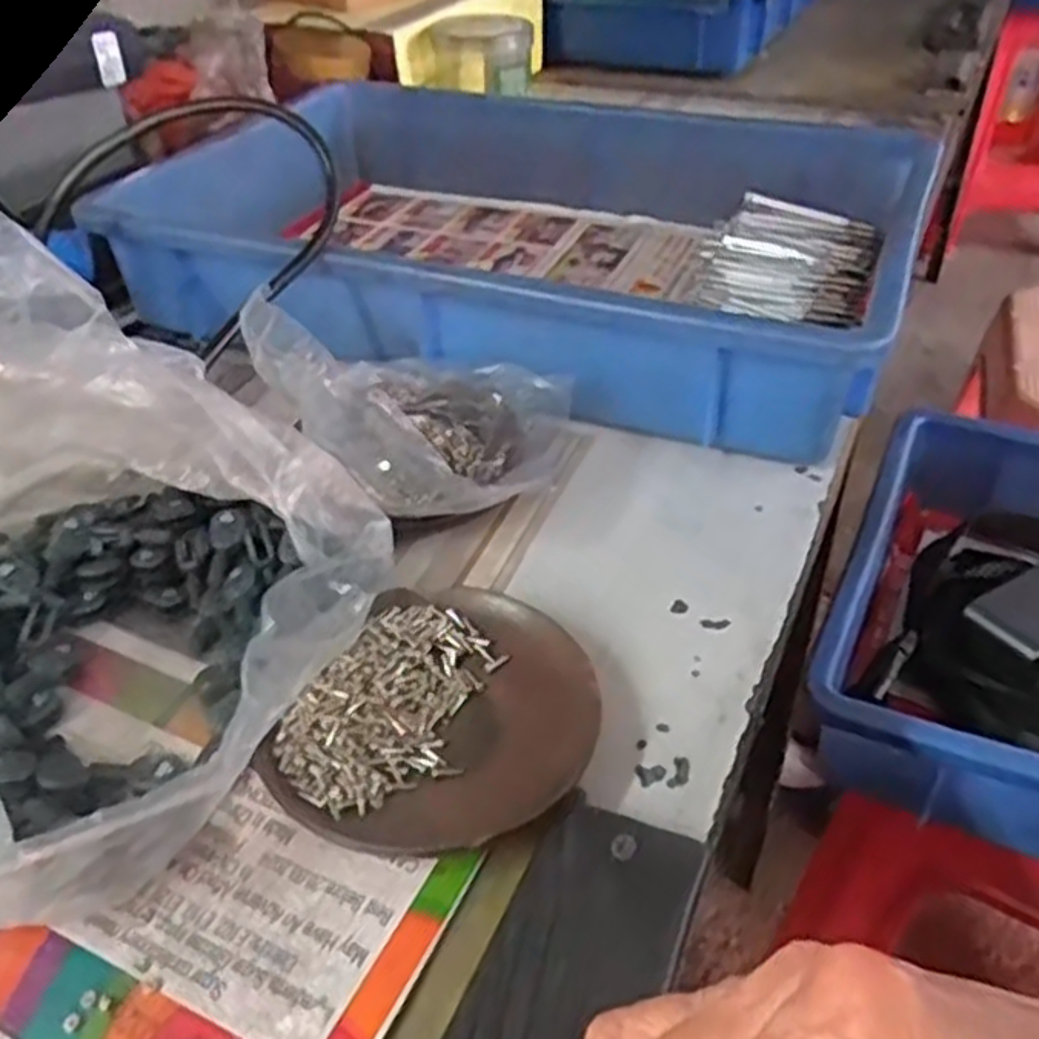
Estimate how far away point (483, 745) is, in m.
0.32
